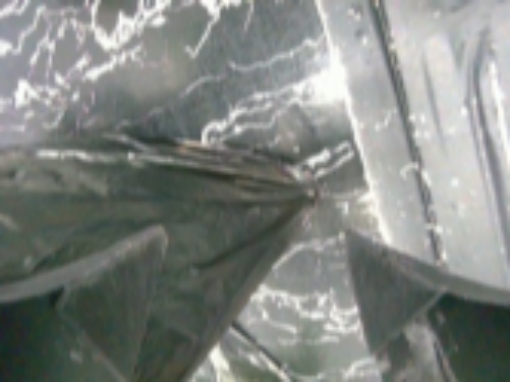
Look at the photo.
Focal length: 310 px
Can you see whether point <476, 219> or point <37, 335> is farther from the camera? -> Point <476, 219>.
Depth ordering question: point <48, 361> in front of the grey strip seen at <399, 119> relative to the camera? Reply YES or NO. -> YES.
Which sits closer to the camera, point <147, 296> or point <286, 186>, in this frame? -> Point <147, 296>.
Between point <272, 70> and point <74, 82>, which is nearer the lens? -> Point <272, 70>.
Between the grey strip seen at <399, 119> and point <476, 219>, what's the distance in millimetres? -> 105mm.
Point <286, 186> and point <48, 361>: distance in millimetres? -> 220mm.
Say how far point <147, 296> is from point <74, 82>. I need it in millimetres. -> 314mm.
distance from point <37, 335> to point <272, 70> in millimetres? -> 259mm.
